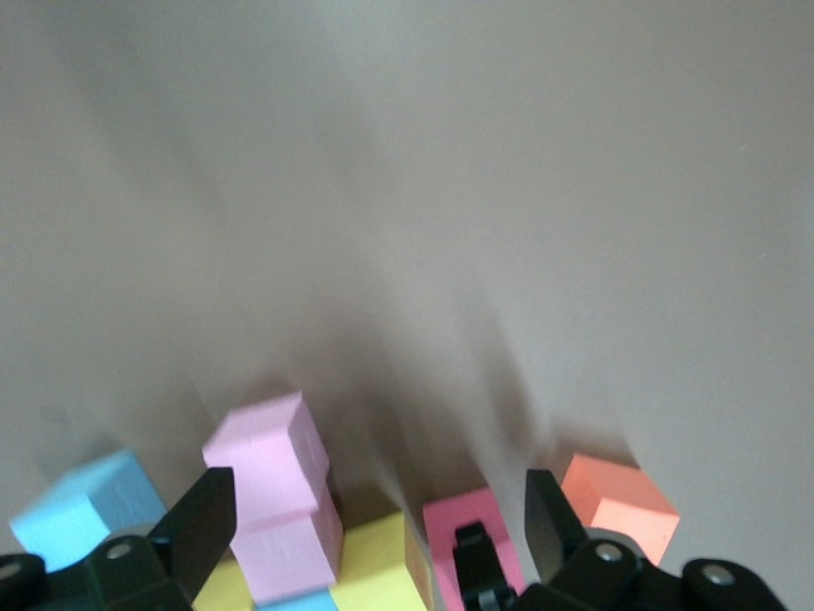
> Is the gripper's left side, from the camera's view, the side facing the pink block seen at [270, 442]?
Yes.
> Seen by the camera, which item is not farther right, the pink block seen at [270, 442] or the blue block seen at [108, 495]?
The blue block.
